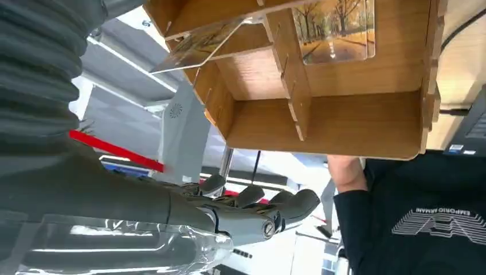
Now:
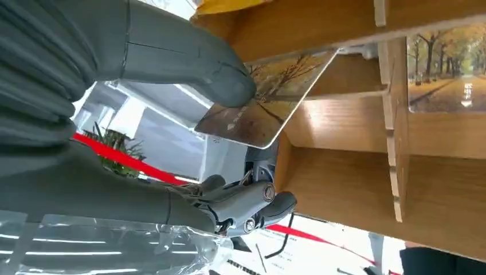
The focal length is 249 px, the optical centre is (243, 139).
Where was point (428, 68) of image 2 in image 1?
[308, 33]
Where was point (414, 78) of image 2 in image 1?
[302, 40]
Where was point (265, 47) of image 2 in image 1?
[199, 21]
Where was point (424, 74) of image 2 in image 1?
[306, 37]
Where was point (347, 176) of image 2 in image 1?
[272, 117]
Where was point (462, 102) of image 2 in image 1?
[331, 55]
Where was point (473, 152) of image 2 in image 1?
[345, 89]
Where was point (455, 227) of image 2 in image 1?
[334, 138]
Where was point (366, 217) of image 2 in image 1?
[285, 142]
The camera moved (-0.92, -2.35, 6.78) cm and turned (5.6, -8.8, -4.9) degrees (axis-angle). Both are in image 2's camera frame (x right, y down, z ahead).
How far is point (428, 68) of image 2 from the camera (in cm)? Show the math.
In image 1: (308, 33)
Lens distortion: small
Corrected for the turn = (308, 33) rotated by (-5.6, 8.8, 4.9) degrees = (356, 63)
Disparity in x = 356 - 428 = -72 px
Pixels from centre = 356 - 243 = 113 px
Depth = (focal length * move right - pixels from centre * move ahead) / disparity = (249 * (-0.92) - 113 * 6.78) / (-72) = (-229.08 - 766.14) / (-72) = -995.22 / (-72) = 13.8 cm
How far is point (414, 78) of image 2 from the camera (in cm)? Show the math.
In image 1: (302, 40)
Lens distortion: small
Corrected for the turn = (302, 40) rotated by (-5.6, 8.8, 4.9) degrees = (349, 70)
Disparity in x = 349 - 414 = -65 px
Pixels from centre = 349 - 243 = 106 px
Depth = (focal length * move right - pixels from centre * move ahead) / disparity = (249 * (-0.92) - 106 * 6.78) / (-65) = (-229.08 - 718.68) / (-65) = -947.76 / (-65) = 14.6 cm
